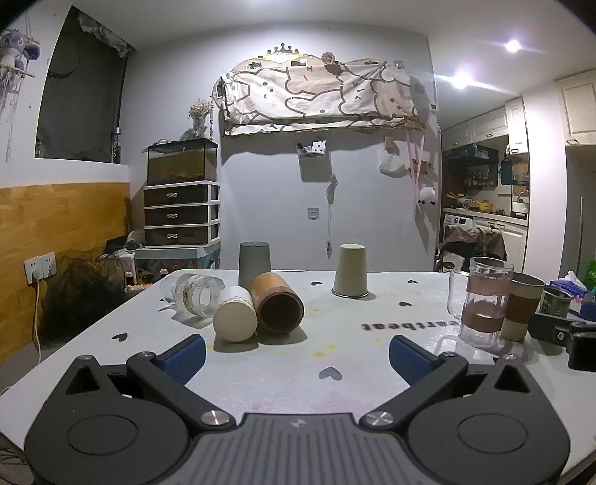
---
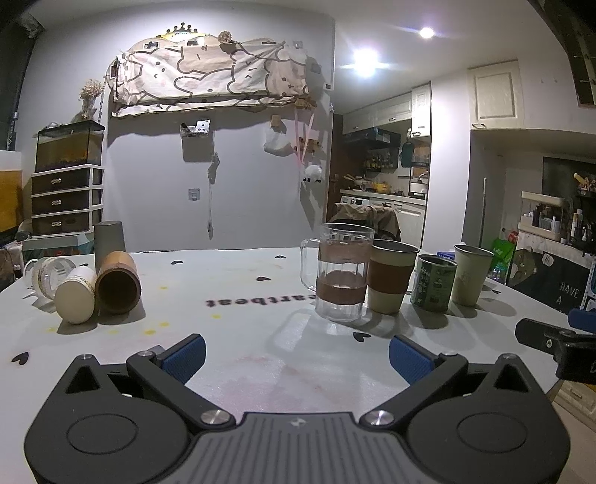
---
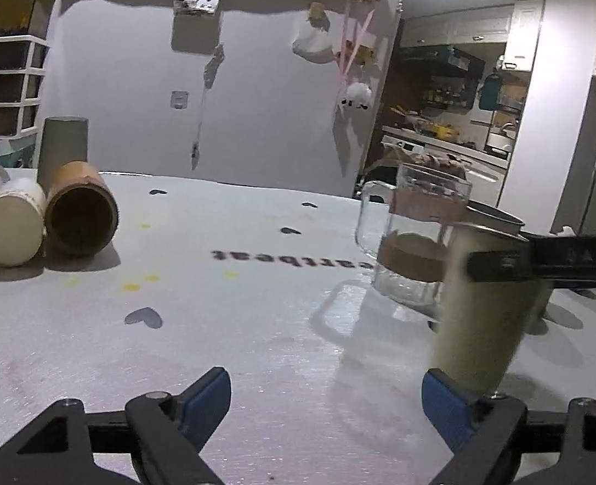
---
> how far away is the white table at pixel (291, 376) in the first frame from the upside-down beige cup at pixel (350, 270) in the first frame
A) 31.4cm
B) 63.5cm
A
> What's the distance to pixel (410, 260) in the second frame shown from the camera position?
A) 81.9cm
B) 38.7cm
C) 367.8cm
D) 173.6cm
B
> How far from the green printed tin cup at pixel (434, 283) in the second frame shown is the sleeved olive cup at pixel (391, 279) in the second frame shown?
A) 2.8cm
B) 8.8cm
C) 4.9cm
B
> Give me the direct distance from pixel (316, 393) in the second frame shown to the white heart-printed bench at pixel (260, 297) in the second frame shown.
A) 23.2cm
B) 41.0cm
A
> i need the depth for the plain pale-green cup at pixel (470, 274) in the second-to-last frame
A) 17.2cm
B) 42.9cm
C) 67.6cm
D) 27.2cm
B
